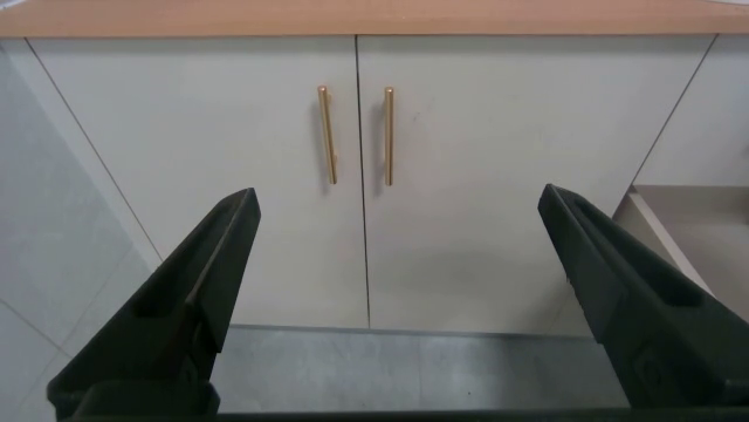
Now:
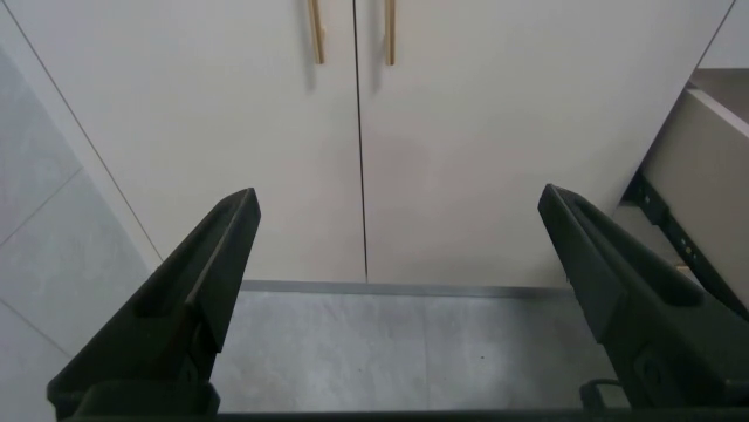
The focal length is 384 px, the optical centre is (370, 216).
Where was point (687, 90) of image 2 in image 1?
[629, 193]
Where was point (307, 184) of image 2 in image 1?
[319, 258]
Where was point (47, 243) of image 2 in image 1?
[106, 312]
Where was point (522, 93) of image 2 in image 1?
[497, 198]
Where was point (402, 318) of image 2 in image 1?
[399, 356]
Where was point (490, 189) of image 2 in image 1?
[474, 262]
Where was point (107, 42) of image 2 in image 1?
[160, 161]
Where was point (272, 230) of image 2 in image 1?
[288, 290]
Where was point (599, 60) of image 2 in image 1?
[559, 177]
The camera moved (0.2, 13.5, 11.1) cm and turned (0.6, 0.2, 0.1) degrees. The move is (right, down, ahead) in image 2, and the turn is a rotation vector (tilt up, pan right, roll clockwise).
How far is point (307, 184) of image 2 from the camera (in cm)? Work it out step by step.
Match in image 1: (319, 258)
Lens distortion: small
Corrected for the turn = (319, 258) rotated by (-0.6, -0.2, -0.1) degrees = (318, 262)
Parallax in y = 262 - 184 = 78 px
Pixels from centre = 262 - 216 = 46 px
Depth = (focal length * move down - pixels from centre * move ahead) / parallax = (384 * 13.5 - 46 * 11.1) / 78 = (5184 - 510.6) / 78 = 4673.4 / 78 = 59.9 cm
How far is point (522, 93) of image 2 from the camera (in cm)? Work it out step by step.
Match in image 1: (497, 198)
Lens distortion: small
Corrected for the turn = (497, 198) rotated by (-0.6, -0.2, -0.1) degrees = (495, 202)
Parallax in y = 202 - 93 = 109 px
Pixels from centre = 202 - 216 = -14 px
Depth = (focal length * move down - pixels from centre * move ahead) / parallax = (384 * 13.5 - (-14) * 11.1) / 109 = (5184 - (-155.4)) / 109 = 5339.4 / 109 = 49.0 cm
